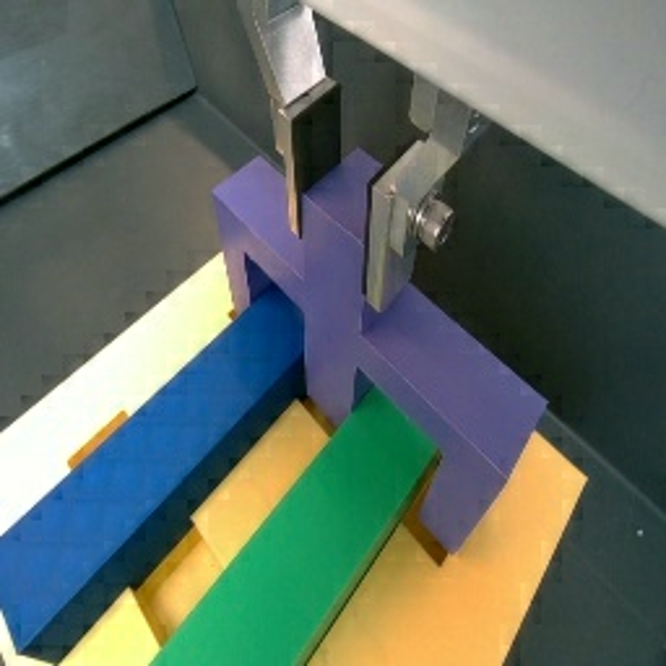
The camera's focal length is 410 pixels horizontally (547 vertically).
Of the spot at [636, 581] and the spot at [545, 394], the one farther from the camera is the spot at [545, 394].
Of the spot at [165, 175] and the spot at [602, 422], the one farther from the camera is the spot at [165, 175].
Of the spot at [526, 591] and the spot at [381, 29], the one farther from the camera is the spot at [526, 591].
